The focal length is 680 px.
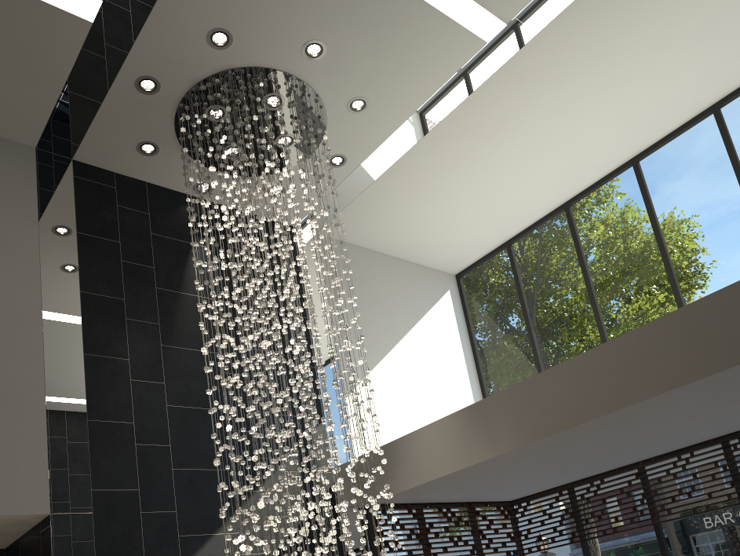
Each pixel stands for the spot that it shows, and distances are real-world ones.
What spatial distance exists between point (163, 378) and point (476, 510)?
3.89 metres

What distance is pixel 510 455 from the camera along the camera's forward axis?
5.42 meters

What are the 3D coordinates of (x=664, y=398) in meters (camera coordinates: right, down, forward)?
(2.01, 0.81, 4.56)

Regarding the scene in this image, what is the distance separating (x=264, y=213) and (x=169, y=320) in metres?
1.83

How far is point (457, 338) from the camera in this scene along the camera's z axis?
8.73 m

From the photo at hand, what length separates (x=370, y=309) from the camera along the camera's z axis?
25.9 feet

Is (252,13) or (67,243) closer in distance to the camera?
(252,13)

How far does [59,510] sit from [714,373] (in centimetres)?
456

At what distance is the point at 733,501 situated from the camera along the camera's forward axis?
6004 mm

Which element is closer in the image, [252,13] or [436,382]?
[252,13]

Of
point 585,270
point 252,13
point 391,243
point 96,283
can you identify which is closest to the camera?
point 252,13

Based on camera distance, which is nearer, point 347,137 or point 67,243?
point 67,243

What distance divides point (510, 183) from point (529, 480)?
3.20 meters

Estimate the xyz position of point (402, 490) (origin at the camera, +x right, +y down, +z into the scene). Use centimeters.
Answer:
(30, 195, 606)

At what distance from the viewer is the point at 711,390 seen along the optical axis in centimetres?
458

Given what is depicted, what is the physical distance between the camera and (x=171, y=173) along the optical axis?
262 inches

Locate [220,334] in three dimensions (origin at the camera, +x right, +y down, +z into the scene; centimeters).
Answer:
(-114, 43, 518)

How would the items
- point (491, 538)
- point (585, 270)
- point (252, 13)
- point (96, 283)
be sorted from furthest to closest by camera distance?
point (585, 270) → point (491, 538) → point (96, 283) → point (252, 13)

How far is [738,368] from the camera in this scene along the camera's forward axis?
4201mm

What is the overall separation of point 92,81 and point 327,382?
10.8 feet

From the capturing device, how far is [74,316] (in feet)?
18.1

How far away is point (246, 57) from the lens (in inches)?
224

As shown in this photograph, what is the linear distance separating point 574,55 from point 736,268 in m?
2.48
